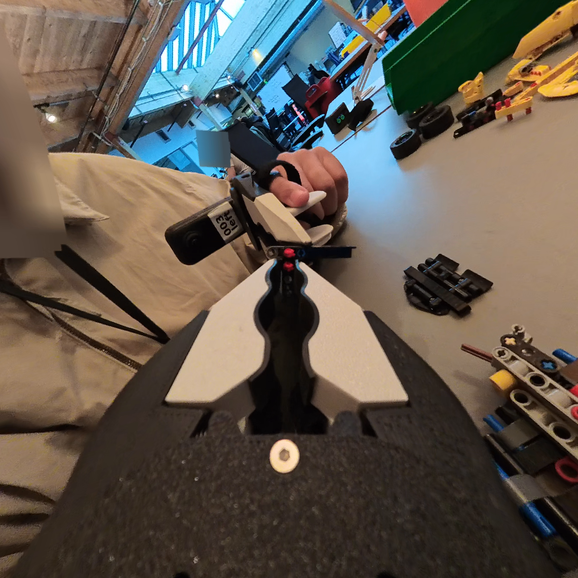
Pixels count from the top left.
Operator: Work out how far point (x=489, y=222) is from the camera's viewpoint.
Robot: Approximately 21.1 cm.
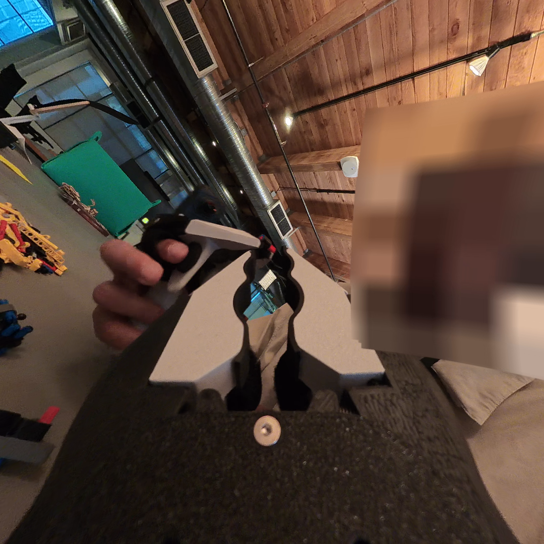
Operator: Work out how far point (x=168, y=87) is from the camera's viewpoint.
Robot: Approximately 451.8 cm.
